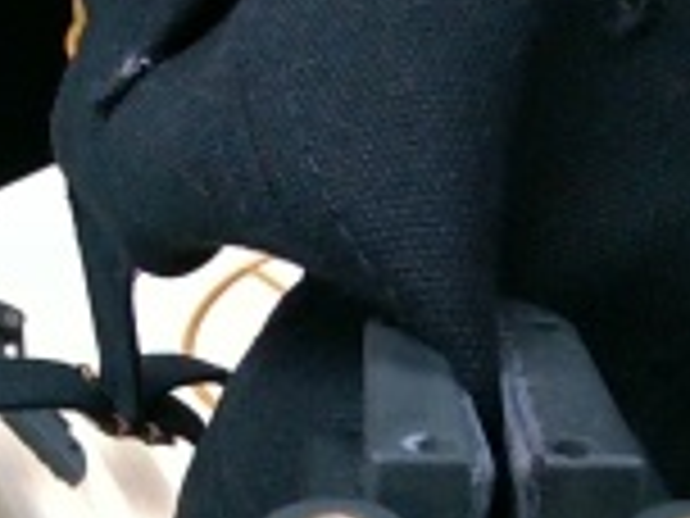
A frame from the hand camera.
A straight line from the surface at [388, 456] to the surface at [142, 320] would be 480 mm long.
Between the cloth at [492, 52] and the surface at [592, 152], the distance is 23 mm.
The camera is separated from the cloth at [492, 52] by 95 mm.
